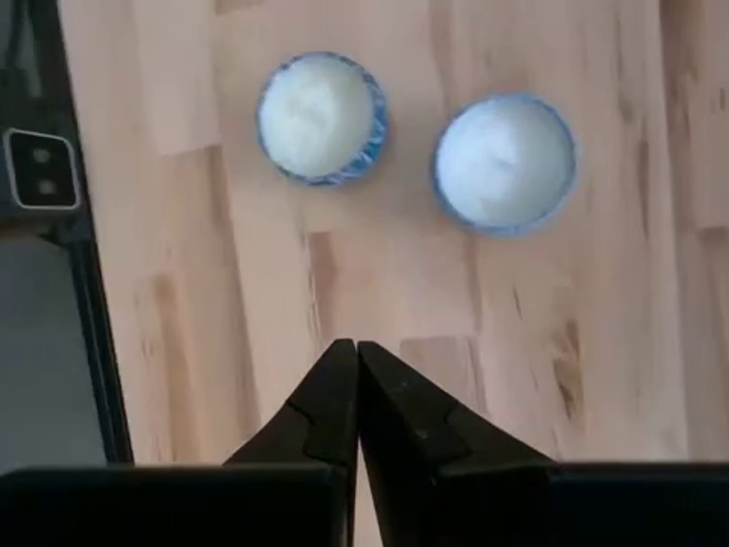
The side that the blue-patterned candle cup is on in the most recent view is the right.
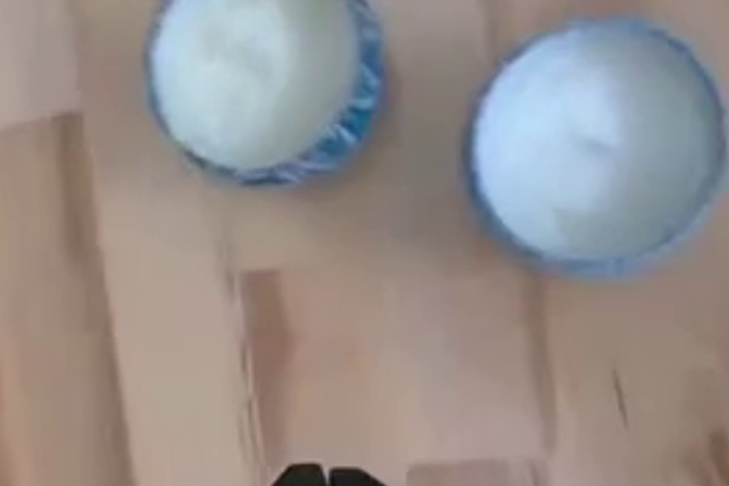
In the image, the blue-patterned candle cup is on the right.
